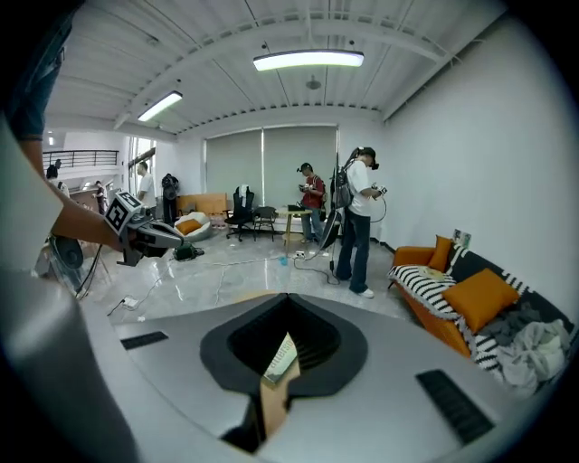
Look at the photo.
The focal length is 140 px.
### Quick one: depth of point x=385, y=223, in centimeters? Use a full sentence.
From the viewpoint of this photo, point x=385, y=223 is 257.4 cm away.

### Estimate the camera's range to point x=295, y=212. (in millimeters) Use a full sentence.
In this image, the depth of point x=295, y=212 is roughly 1978 mm.

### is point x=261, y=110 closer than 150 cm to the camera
no

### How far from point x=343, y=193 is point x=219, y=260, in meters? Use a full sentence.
A straight line from point x=219, y=260 to point x=343, y=193 would be 1.944 m long.

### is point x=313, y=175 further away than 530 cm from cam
no

